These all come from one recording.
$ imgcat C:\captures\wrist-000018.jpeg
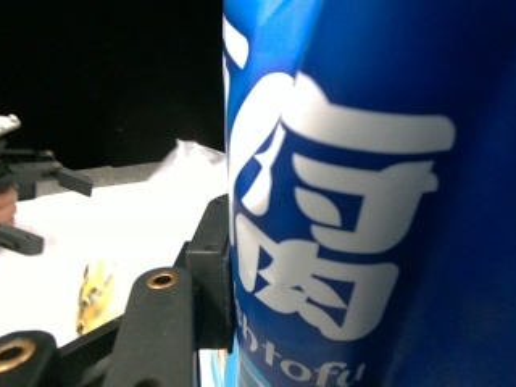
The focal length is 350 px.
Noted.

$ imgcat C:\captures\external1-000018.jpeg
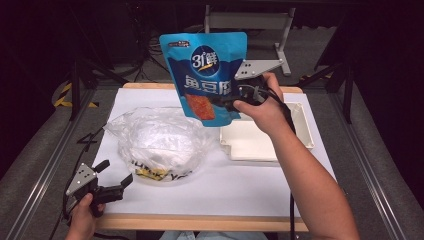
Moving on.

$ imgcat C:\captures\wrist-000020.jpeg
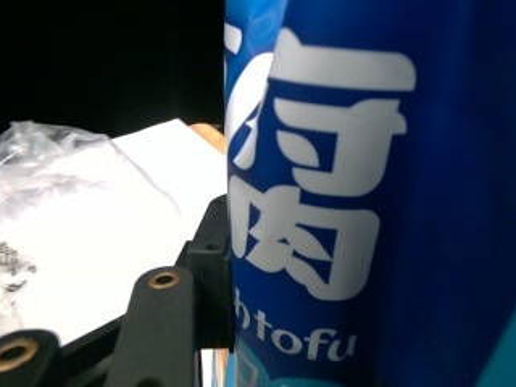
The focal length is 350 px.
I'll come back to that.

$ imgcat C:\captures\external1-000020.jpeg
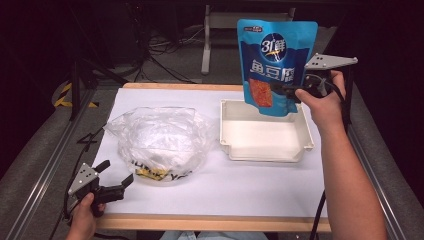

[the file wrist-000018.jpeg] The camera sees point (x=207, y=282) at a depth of 0.080 meters.
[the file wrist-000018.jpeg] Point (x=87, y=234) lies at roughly 0.444 meters from the camera.
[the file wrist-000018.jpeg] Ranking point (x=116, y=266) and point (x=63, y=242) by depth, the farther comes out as point (x=63, y=242).
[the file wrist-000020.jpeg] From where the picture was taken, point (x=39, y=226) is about 0.456 meters away.
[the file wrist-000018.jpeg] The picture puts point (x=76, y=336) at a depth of 0.352 meters.
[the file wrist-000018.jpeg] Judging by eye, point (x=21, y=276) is 0.392 meters from the camera.
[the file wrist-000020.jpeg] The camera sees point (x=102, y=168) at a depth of 0.522 meters.
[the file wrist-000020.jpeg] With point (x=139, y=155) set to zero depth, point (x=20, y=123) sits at -0.129 meters.
